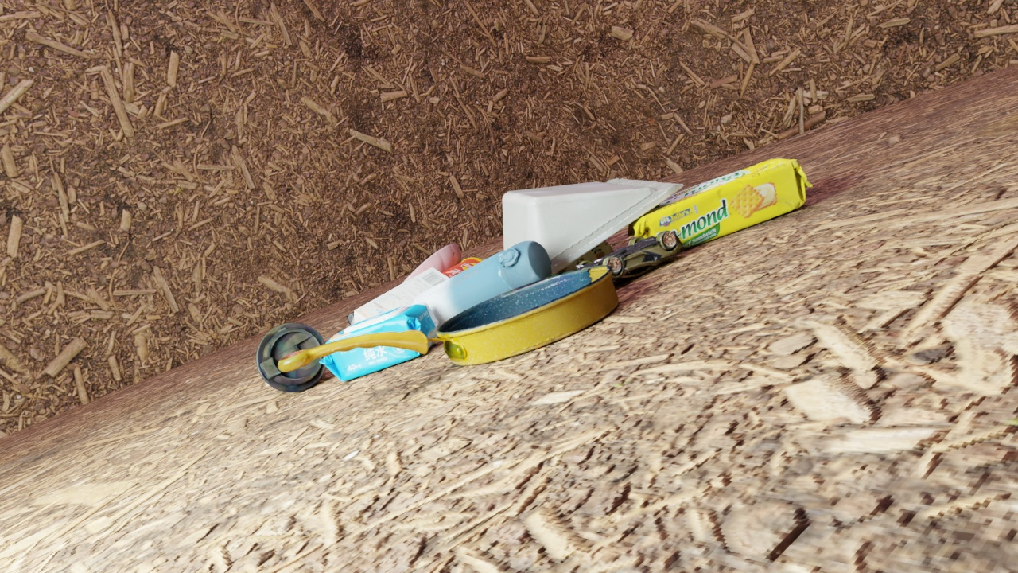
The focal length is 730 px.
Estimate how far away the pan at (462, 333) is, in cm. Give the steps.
Edge pixels: (280, 370), (611, 273)
Actual size across the view ≈ 34.9 cm
Size in pixels = √((611 - 280)² + (370 - 273)²) = 345 px
Distance = focal length × actual size / size in pixels = 730 × 34.9 / 345 = 73.8 cm
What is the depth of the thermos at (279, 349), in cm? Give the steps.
Edge pixels: (292, 322), (292, 392)
Actual size across the view ≈ 9.6 cm
Size in pixels = 392 - 322 = 70 px
Distance = focal length × actual size / size in pixels = 730 × 9.6 / 70 = 100.1 cm
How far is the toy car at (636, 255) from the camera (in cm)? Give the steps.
Edge pixels: (577, 268), (673, 231)
Actual size across the view ≈ 12.7 cm
Size in pixels = √((673 - 577)² + (268 - 231)²) = 103 px
Distance = focal length × actual size / size in pixels = 730 × 12.7 / 103 = 90.0 cm
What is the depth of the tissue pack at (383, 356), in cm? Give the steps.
Edge pixels: (321, 363), (434, 322)
Actual size across the view ≈ 15.3 cm
Size in pixels = √((434 - 321)² + (363 - 322)²) = 120 px
Distance = focal length × actual size / size in pixels = 730 × 15.3 / 120 = 93.1 cm
